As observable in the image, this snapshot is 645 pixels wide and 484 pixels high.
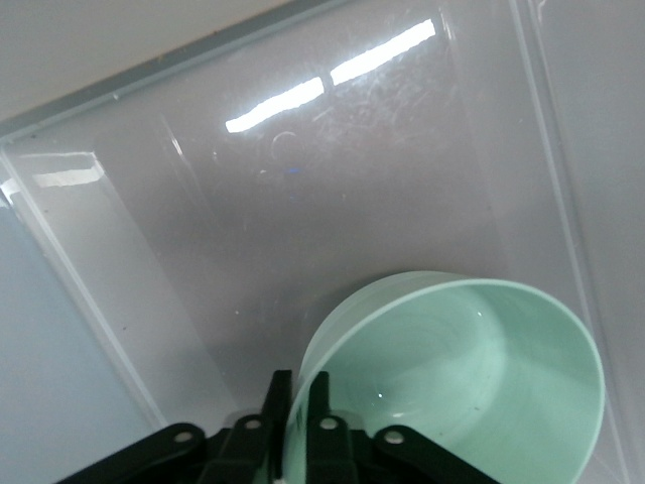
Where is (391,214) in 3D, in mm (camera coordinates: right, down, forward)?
(28, -13, 164)

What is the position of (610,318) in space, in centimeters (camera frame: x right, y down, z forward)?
(13.4, 3.4, 18.2)

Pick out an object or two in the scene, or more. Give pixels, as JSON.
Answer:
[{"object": "clear bin", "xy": [302, 201]}]

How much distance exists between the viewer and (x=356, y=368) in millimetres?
172

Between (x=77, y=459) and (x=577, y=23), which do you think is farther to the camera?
(x=77, y=459)

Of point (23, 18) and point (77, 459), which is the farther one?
point (77, 459)

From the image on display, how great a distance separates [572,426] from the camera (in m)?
0.143

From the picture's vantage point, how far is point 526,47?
5.94 inches

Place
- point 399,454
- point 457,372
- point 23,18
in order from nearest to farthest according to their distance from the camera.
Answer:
point 399,454 → point 23,18 → point 457,372

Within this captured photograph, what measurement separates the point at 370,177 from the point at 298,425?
3.83 inches

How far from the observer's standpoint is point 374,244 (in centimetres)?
16.6

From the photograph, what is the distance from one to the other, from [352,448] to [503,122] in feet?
0.438

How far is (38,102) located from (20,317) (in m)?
0.084

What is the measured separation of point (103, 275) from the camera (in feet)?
0.529

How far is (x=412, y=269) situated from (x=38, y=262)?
6.05 inches

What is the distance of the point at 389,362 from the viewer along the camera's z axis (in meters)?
0.172

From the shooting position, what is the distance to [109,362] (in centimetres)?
16.7

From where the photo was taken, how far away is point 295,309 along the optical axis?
0.171 meters
